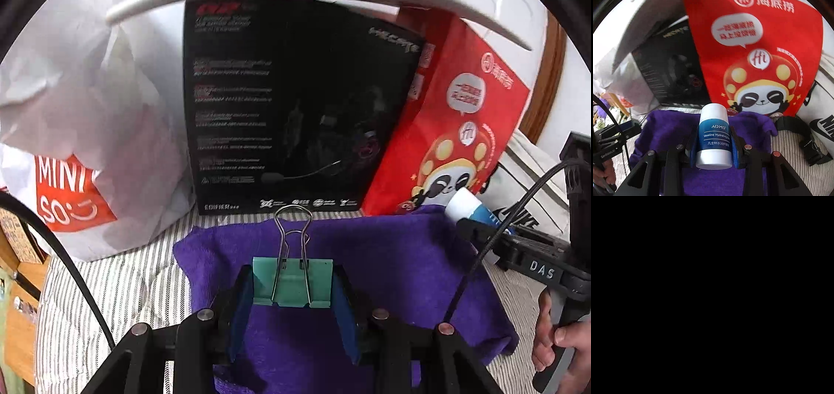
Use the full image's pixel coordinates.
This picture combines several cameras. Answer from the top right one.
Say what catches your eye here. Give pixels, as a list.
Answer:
- white Nike bag [822,122]

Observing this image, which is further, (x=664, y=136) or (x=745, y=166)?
(x=664, y=136)

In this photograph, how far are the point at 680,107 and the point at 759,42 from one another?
28.5cm

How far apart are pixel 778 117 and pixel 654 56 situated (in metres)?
0.337

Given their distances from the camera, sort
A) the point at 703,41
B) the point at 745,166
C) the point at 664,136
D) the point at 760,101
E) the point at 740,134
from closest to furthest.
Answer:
the point at 745,166
the point at 703,41
the point at 760,101
the point at 740,134
the point at 664,136

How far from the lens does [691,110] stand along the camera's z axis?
29.0cm

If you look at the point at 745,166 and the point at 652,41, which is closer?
the point at 745,166

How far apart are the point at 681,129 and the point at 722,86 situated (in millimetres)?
158

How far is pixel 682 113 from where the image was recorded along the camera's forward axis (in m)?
0.240

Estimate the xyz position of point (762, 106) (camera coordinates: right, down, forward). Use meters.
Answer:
(0.104, 0.017, 0.187)

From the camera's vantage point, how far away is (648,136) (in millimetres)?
228

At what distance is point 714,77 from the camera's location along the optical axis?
0.178m

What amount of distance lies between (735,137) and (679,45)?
0.178 metres

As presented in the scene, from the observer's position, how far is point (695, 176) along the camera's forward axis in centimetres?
14.9

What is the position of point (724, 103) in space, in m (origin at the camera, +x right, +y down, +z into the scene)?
(0.025, 0.011, 0.212)

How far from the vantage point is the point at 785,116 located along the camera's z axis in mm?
186

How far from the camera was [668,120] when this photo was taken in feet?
0.834

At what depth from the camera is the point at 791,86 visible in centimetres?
13.7
